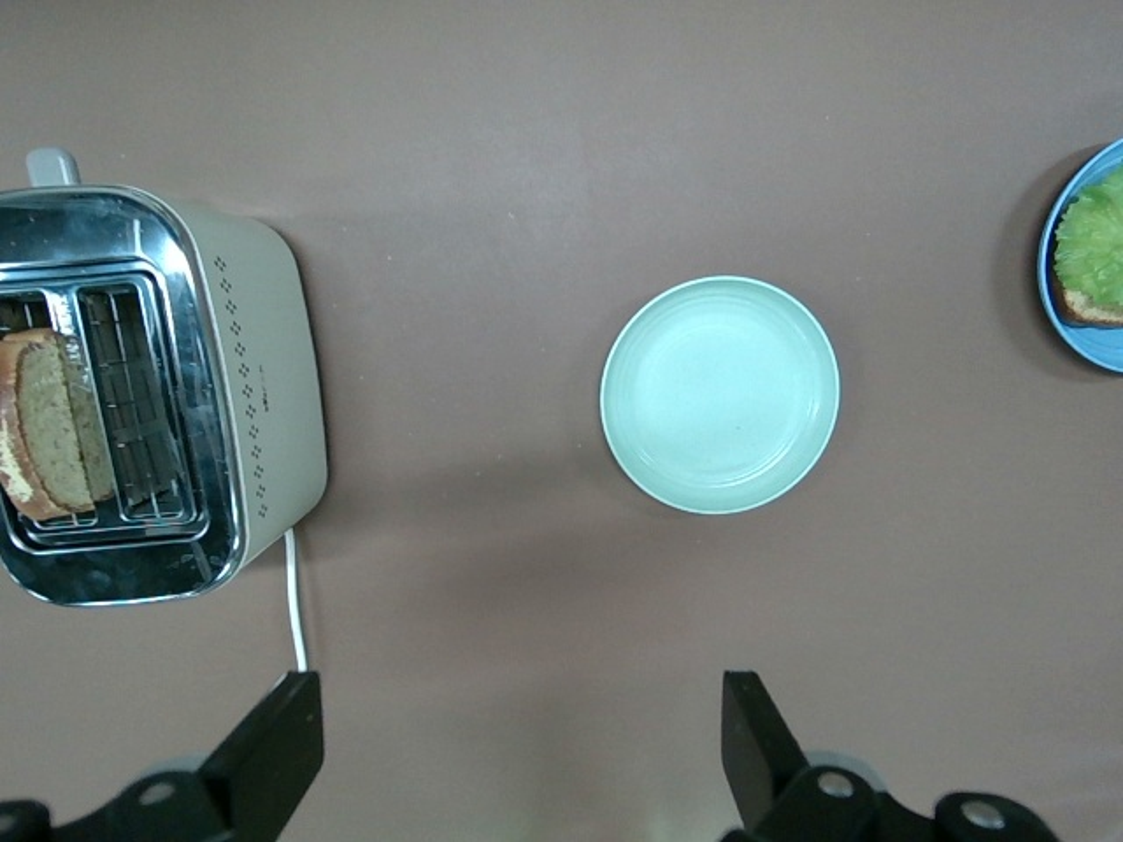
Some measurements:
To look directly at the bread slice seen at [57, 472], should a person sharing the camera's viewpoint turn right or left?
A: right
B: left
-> B
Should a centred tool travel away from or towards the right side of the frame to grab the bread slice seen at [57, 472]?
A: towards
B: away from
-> B
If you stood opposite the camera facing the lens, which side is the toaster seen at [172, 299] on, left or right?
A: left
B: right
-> B
